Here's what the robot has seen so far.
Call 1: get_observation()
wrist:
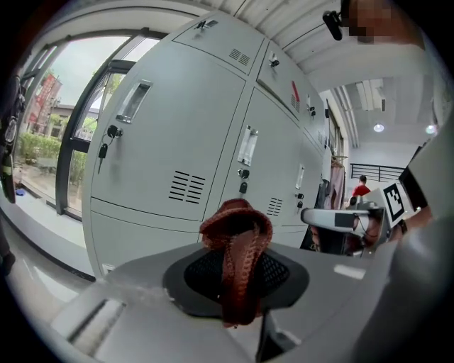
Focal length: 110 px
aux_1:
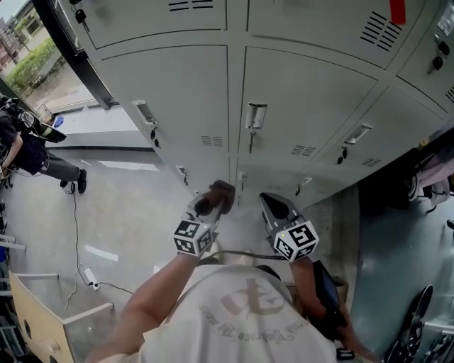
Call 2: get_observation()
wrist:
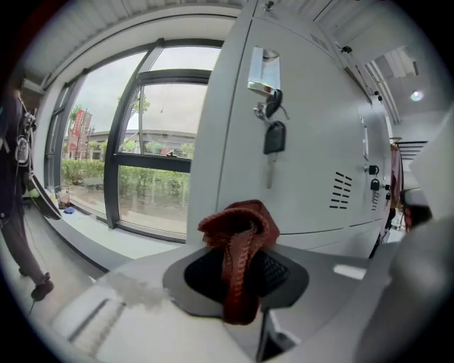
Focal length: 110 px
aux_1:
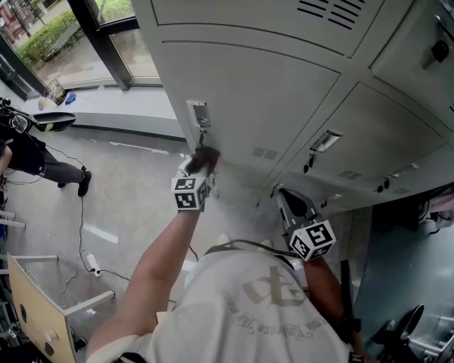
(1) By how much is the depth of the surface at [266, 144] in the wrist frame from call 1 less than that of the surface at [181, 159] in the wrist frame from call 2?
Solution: 46.9 cm
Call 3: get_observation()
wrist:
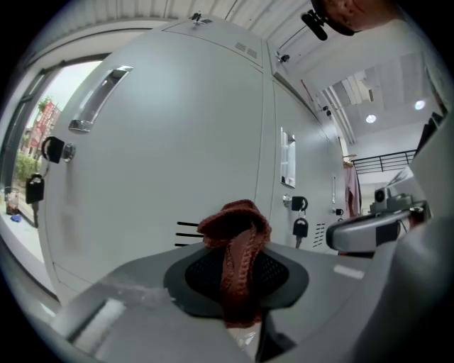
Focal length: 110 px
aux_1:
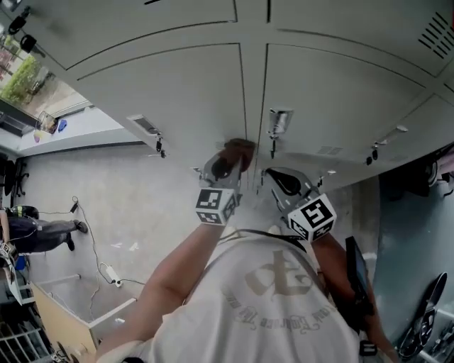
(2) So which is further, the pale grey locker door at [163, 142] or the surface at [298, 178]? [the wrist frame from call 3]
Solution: The surface at [298, 178]
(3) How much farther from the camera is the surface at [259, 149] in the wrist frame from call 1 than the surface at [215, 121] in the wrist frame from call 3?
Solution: 17.9 cm
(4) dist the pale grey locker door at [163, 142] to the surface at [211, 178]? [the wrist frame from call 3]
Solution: 6.2 cm
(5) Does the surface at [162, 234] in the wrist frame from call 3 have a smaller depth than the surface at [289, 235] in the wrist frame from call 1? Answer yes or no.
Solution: Yes
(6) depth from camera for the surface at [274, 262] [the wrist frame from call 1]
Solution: 6.3 cm
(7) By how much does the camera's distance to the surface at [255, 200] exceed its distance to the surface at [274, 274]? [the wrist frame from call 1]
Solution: 25.0 cm
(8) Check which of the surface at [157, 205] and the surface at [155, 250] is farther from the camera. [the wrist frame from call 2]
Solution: The surface at [157, 205]
